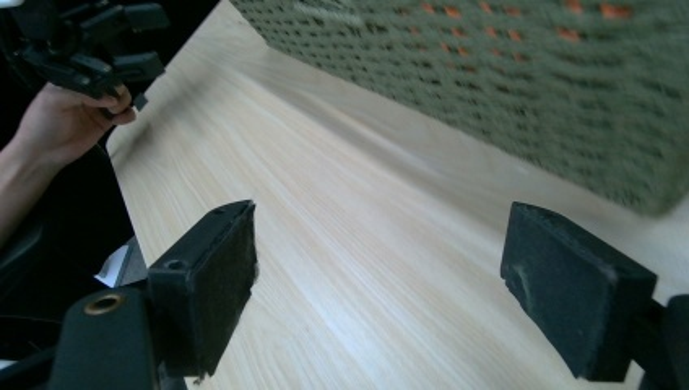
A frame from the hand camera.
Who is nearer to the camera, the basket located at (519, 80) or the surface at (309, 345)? basket located at (519, 80)
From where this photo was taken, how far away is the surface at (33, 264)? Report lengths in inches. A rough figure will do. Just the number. 17
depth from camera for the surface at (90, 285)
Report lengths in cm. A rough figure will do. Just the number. 53
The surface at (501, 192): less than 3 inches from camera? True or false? False
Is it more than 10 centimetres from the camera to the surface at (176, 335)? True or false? False
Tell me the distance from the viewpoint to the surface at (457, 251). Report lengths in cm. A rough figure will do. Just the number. 18
